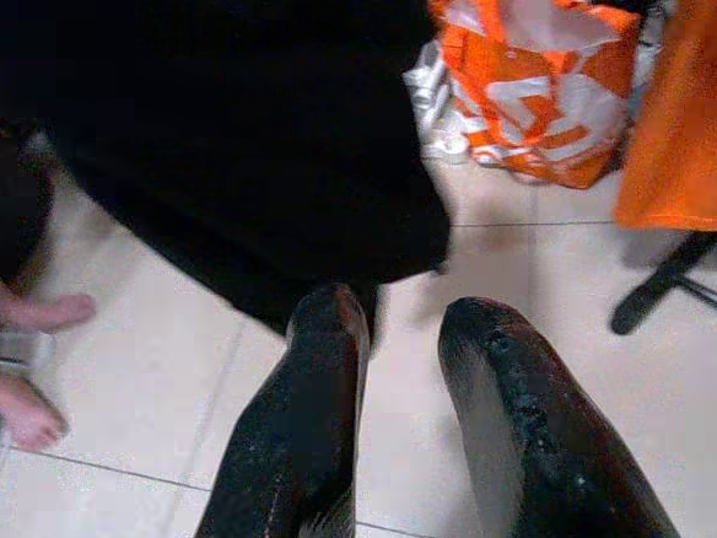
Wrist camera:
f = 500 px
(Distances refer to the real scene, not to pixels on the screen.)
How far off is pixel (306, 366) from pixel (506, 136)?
About 88.9 centimeters, straight-line.
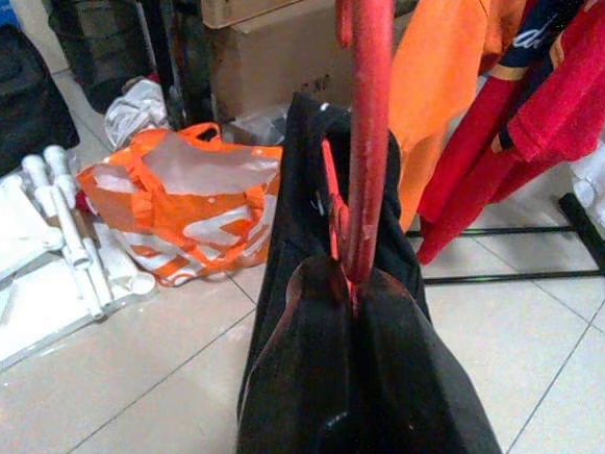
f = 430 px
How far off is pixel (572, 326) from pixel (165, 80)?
About 103.8 centimeters, straight-line.
